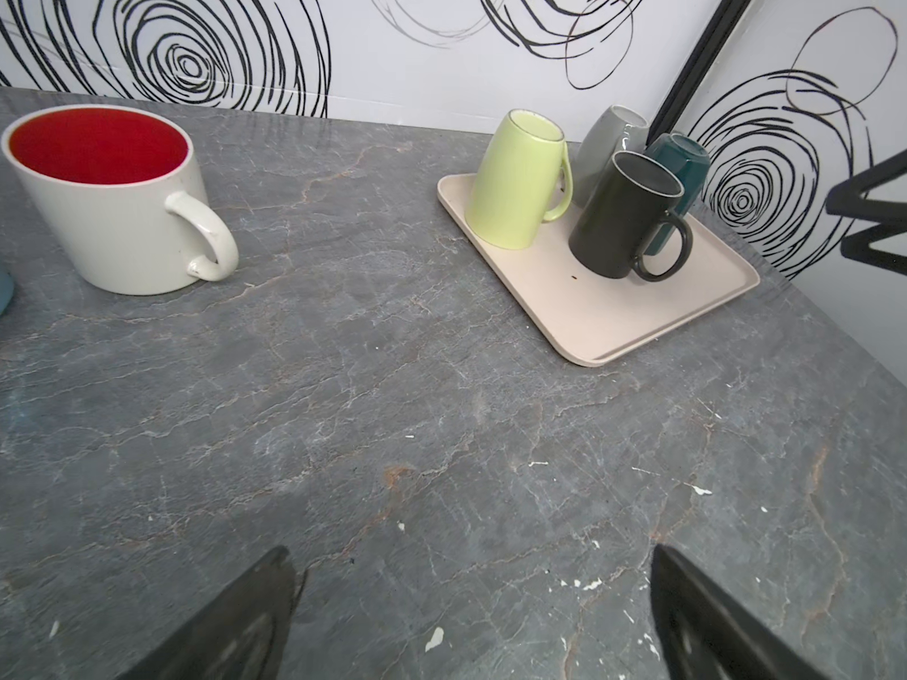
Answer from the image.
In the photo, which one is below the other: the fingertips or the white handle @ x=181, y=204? The fingertips.
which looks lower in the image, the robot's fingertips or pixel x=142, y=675 Pixel x=142, y=675.
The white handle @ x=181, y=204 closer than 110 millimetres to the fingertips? no
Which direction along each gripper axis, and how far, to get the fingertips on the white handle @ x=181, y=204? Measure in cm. 17.5 centimetres left, then 5.5 centimetres up, then 17.6 centimetres forward.
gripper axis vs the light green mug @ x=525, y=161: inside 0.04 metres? no
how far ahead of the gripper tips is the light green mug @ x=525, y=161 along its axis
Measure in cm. Approx. 31.9 centimetres.
